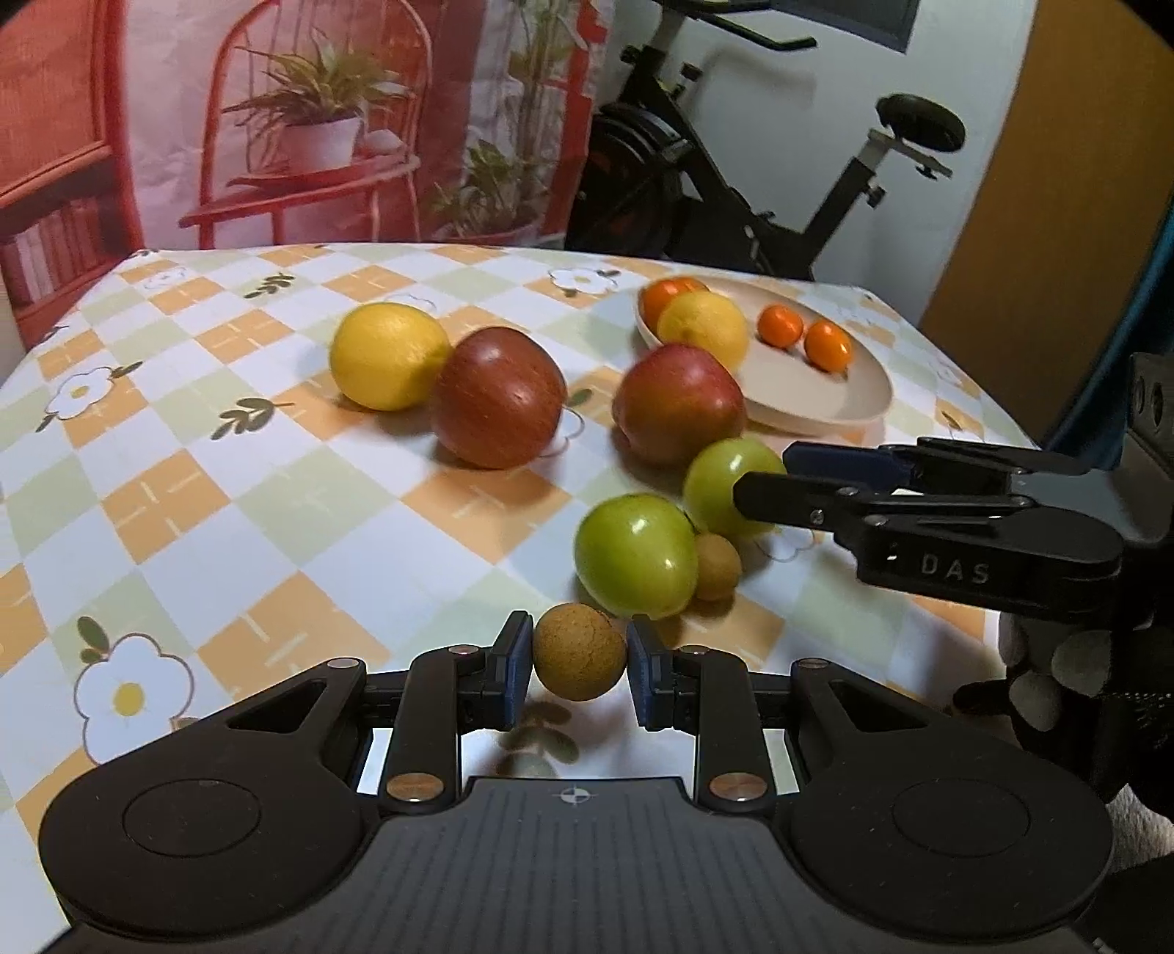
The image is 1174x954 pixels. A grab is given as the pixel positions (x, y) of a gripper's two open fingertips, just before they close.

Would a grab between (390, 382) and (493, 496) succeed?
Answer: No

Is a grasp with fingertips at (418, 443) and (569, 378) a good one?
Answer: Yes

